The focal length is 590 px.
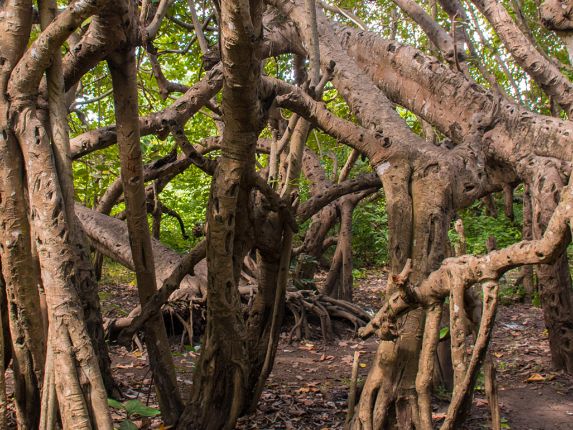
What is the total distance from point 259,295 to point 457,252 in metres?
1.61

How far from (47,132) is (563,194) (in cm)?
287

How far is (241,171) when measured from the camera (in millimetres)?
4163

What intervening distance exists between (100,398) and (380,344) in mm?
2119

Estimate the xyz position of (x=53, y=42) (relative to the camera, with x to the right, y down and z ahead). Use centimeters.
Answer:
(-132, -98, 328)

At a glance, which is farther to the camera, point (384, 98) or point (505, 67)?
point (505, 67)

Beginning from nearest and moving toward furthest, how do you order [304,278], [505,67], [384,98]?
[384,98] → [505,67] → [304,278]

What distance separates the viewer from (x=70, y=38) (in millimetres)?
6502

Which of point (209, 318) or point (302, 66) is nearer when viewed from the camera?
point (209, 318)

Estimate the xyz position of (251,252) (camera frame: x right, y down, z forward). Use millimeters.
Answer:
(-549, 576, 9048)

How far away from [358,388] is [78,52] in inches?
132

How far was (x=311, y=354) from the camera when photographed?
7.54m

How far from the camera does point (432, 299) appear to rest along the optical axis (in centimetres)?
365

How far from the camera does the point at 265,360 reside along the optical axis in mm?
4695

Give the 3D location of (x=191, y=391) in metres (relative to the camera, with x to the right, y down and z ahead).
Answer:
(-0.72, 1.33, 4.42)

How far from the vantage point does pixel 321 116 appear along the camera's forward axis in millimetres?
4828

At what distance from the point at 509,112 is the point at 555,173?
99cm

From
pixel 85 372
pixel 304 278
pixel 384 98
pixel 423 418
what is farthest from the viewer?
pixel 304 278

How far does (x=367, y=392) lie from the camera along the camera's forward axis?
429 centimetres

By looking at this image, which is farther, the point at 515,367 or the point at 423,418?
the point at 515,367

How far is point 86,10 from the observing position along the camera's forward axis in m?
3.20

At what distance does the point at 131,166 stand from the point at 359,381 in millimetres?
2701

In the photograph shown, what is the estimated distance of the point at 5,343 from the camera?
135 inches
